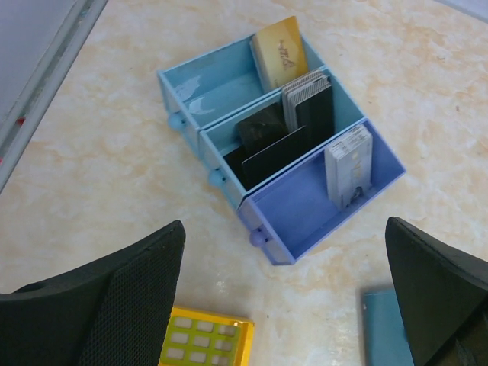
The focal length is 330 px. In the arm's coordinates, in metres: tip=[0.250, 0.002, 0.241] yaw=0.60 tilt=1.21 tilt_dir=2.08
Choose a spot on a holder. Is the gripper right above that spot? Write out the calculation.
Holder: at (203, 339)
Going straight down, the gripper lands at: (236, 266)
Gap right in the image ~ -0.028 m
Gap up in the image ~ -0.071 m
Image right, in the arm's axes = (cos(yaw), sin(yaw)) = (cos(0.60), sin(0.60)) = (0.825, 0.565)
Image up, in the arm's axes = (-sin(yaw), cos(yaw)) = (-0.565, 0.825)
Move = gap right * image right + gap up * image up = -0.028 * (0.825, 0.565) + (-0.071) * (-0.565, 0.825) = (0.017, -0.074) m
Target = tip + move = (0.250, 0.002) + (0.017, -0.074) = (0.267, -0.072) m
Distance to move = sqrt(0.017**2 + (-0.074)**2) = 0.076 m
Lined up (within 0.02 m)? 0.076 >= 0.02, so no
